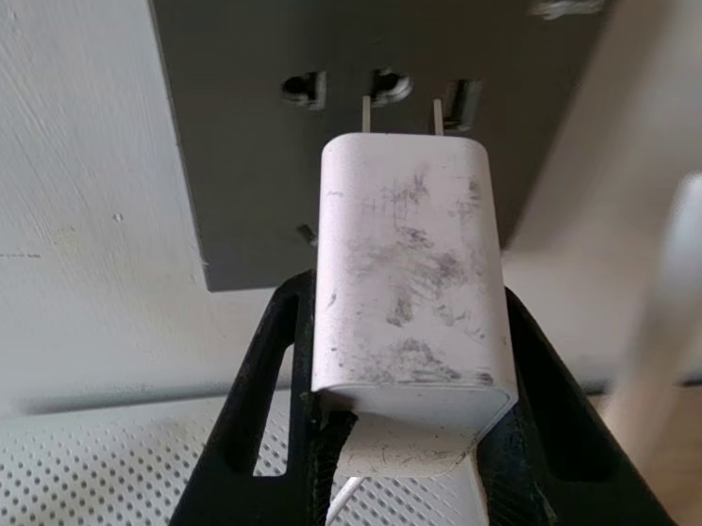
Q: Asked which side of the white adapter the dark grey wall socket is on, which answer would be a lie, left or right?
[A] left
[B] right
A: [B] right
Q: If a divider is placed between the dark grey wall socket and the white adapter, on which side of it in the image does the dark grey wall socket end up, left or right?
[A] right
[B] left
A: [B] left
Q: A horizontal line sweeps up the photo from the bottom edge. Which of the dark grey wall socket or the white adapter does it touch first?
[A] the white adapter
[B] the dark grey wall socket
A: [A] the white adapter
